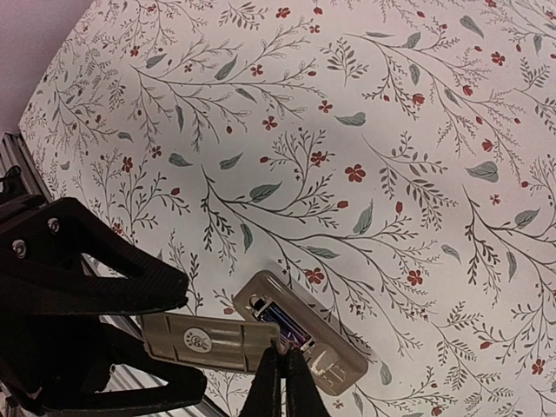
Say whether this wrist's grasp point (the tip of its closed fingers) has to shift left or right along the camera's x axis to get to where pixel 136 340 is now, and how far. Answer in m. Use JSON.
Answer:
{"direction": "left", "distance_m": 0.075}

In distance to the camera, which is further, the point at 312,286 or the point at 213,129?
the point at 213,129

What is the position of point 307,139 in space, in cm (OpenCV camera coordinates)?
(2.6, -6.1, 26.4)

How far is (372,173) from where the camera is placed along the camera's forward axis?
24.7 centimetres

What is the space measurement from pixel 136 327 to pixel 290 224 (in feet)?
0.72

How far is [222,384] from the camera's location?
268mm

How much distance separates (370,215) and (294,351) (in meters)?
0.18

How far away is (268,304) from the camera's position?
0.791ft

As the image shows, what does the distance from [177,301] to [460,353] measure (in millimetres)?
256

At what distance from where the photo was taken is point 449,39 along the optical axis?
0.763 feet

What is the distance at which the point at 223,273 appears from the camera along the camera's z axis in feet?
0.91

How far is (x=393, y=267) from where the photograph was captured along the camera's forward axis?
0.24 metres

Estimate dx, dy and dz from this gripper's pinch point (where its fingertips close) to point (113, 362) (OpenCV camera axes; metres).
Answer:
(-0.091, 0.032, 0.034)

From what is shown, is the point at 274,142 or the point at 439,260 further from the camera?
the point at 274,142

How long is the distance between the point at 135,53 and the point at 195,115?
15.8 cm

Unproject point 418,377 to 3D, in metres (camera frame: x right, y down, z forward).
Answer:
(0.128, 0.157, 0.221)

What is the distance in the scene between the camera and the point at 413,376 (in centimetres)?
22.3

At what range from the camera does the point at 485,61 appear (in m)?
0.22

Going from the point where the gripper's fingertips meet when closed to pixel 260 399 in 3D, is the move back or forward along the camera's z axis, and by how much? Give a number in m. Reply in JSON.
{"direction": "back", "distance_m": 0.031}

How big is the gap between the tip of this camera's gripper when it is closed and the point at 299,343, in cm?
15.3

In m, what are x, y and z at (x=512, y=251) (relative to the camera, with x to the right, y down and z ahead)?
(0.210, 0.041, 0.208)

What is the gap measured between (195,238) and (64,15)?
52.2 centimetres

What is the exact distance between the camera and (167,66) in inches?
12.38

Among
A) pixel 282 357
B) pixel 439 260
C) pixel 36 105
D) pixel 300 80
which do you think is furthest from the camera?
pixel 36 105

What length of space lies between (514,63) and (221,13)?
1.097 ft

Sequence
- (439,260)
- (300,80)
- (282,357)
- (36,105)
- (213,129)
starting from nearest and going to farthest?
1. (282,357)
2. (439,260)
3. (300,80)
4. (213,129)
5. (36,105)
